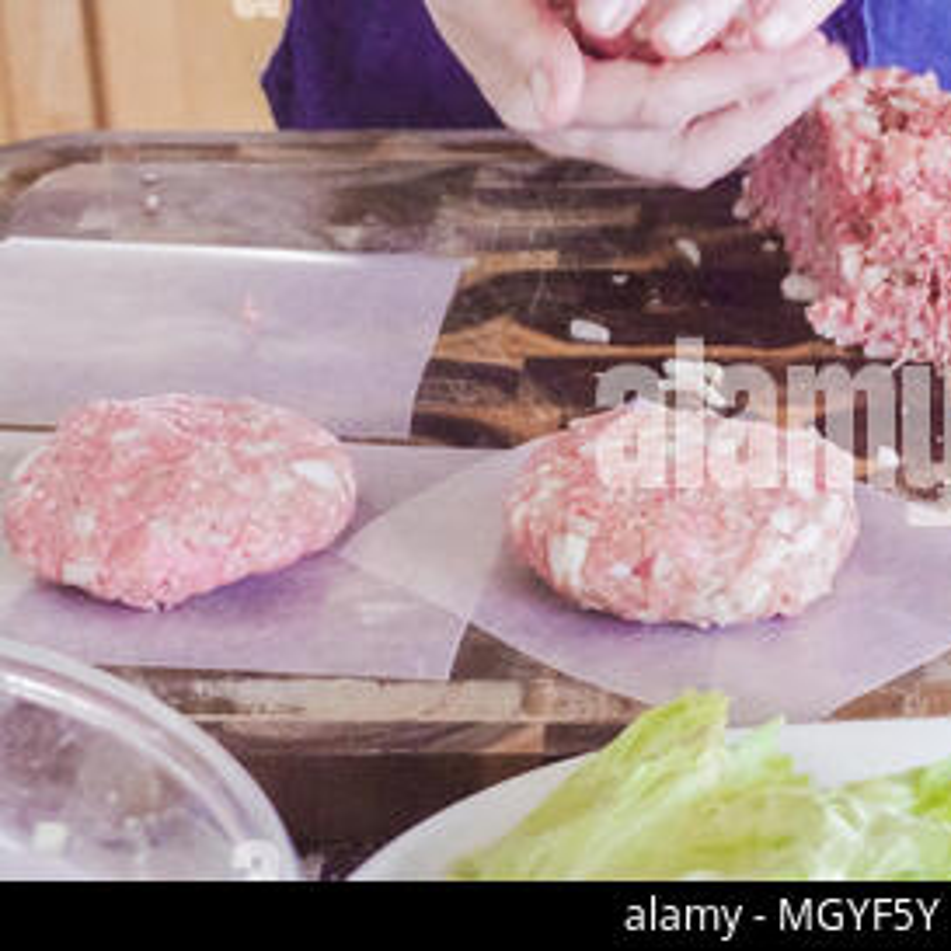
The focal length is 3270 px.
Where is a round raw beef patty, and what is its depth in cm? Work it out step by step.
Location: (684, 517)
Edges: (506, 510), (858, 520)
Apparent span = √((858 − 506)² + (520 − 510)²) = 352 px
True span ≈ 10.1 cm
Depth = focal length × true span / apparent span = 3270 × 10.1 / 352 = 93.8 cm
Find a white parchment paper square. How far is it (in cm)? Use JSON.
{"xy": [743, 660], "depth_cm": 91.9}
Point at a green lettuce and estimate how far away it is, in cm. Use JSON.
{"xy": [768, 813], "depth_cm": 77.6}
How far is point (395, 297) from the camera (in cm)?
109.9
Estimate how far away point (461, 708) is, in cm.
89.9
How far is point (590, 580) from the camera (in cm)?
92.5
